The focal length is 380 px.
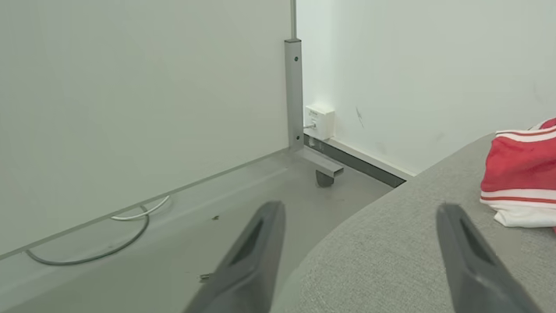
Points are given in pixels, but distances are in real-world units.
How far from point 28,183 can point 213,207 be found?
39.8 cm

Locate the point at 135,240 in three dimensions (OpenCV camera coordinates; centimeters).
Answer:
(-31.7, 19.0, 89.7)

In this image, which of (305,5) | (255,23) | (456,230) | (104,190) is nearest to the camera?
(456,230)

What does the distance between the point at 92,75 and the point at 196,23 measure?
223 millimetres

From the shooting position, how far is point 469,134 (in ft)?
2.66

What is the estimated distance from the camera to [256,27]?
2.980 ft

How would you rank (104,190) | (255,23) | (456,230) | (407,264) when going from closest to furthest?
(456,230)
(407,264)
(104,190)
(255,23)

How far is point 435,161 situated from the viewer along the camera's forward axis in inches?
35.37

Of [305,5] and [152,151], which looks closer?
[152,151]

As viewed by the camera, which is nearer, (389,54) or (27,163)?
(27,163)

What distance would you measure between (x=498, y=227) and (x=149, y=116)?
2.296ft

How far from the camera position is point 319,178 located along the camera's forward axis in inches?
42.53

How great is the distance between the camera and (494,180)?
1.063 ft

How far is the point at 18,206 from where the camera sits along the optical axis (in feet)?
2.43

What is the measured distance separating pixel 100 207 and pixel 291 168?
0.55m

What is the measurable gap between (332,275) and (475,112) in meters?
0.63

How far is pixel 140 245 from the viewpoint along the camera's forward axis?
88.6 cm

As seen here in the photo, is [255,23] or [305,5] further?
[305,5]

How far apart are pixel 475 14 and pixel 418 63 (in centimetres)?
16.5

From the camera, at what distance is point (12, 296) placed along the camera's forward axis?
759 millimetres

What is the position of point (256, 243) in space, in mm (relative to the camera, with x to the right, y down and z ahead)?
(-5, 21, 94)

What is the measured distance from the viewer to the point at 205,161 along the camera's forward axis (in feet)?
3.08

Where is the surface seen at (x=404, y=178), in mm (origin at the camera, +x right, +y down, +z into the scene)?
(341, 56, 993)
